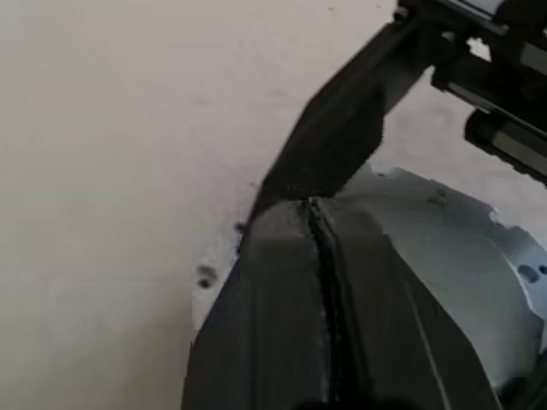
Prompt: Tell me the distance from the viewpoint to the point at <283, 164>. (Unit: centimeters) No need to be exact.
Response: About 13 centimeters

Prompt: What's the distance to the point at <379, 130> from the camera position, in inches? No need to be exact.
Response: About 6 inches

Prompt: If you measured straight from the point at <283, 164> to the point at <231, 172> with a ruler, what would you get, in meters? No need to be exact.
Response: About 0.09 meters

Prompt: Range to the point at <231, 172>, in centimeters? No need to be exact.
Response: About 21 centimeters

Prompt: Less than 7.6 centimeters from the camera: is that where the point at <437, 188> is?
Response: No

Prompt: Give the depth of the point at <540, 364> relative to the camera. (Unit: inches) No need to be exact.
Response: About 4 inches

